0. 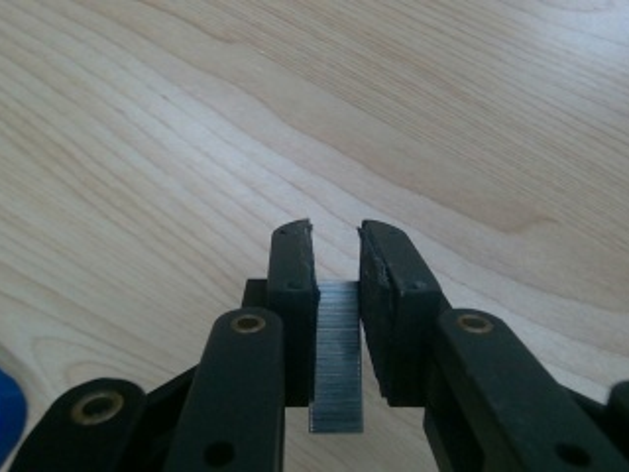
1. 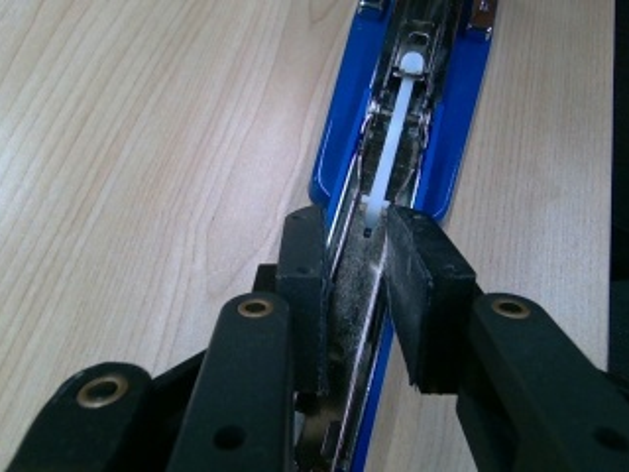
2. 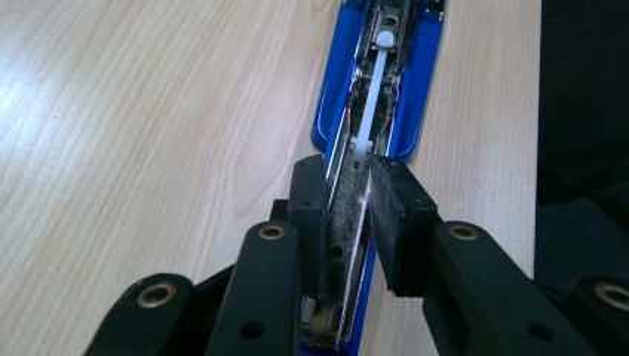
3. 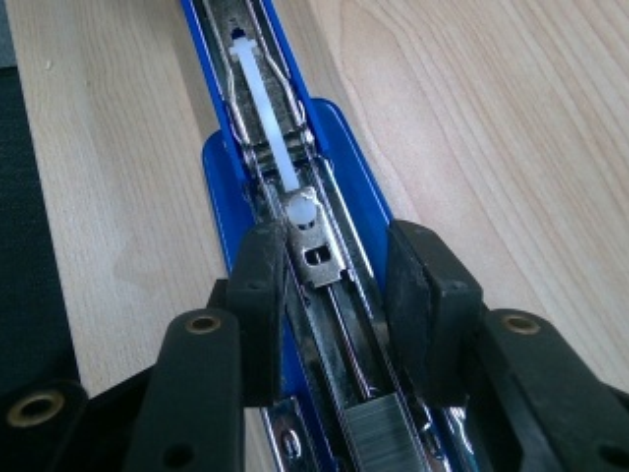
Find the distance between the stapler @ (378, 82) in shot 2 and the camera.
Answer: Roughly 13.1 centimetres.
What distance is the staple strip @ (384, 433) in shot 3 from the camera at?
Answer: Roughly 10.6 centimetres.
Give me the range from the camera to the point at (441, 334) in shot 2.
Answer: Roughly 7.0 centimetres.
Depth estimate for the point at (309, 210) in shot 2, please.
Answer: Roughly 7.6 centimetres.
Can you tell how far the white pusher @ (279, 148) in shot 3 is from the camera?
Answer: Roughly 11.2 centimetres.
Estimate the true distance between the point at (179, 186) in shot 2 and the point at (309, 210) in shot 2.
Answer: Roughly 9.9 centimetres.
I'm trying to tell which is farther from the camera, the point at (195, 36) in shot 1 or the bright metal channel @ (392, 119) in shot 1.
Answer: The point at (195, 36) in shot 1.
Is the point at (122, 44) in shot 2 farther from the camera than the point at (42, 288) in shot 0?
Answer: Yep.
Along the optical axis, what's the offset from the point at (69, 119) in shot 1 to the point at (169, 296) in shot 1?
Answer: Roughly -2.8 centimetres.
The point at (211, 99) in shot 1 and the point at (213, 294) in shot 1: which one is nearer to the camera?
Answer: The point at (213, 294) in shot 1.
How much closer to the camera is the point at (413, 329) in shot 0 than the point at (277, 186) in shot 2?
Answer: 7.5 centimetres.
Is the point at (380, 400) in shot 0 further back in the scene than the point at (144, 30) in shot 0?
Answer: Nope.
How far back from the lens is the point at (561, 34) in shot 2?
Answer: Roughly 23.8 centimetres.
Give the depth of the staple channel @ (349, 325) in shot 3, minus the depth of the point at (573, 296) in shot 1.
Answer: -4.7 centimetres.
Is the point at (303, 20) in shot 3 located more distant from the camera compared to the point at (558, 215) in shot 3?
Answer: Yep.
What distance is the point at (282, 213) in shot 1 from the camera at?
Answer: Roughly 15.5 centimetres.
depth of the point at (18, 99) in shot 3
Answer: Roughly 21.3 centimetres.
